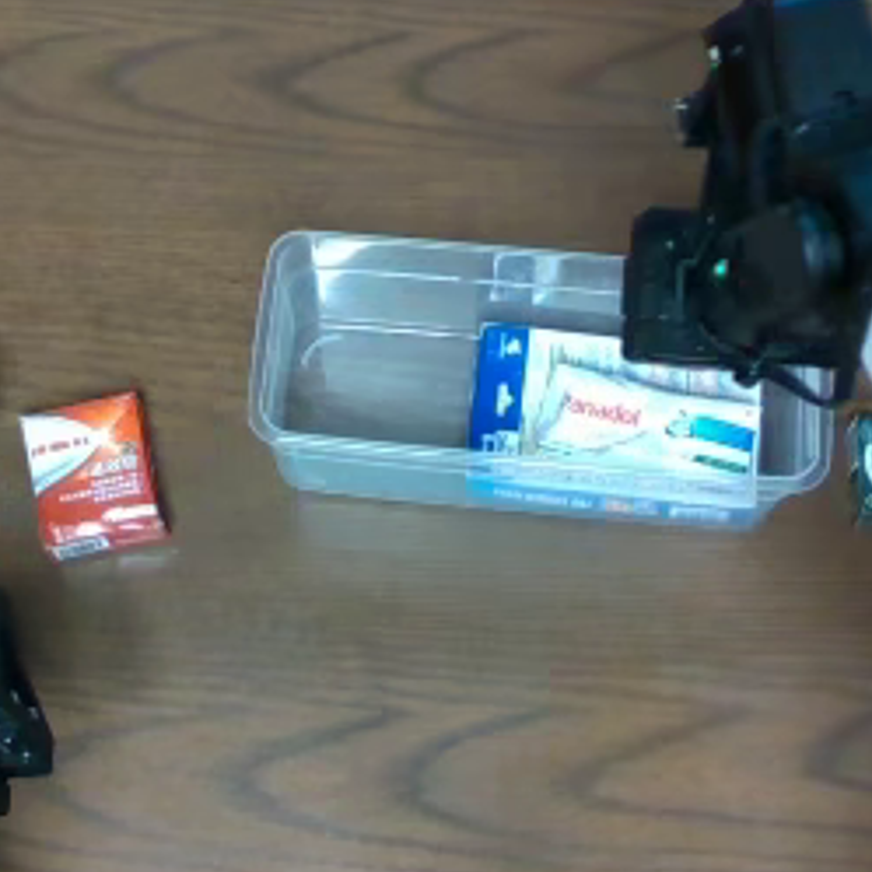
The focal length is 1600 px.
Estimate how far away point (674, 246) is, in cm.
71.5
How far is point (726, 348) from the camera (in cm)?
71.8
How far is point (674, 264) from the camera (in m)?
0.714
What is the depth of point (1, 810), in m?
0.731
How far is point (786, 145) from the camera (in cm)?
59.8
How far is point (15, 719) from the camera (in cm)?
70.2
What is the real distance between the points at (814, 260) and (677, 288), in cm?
16.7
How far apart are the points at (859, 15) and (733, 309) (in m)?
0.130
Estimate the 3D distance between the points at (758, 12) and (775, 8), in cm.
1.5
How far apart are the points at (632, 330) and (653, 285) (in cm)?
2.3
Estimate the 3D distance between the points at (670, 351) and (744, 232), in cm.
6.6
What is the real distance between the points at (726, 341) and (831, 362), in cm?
5.6
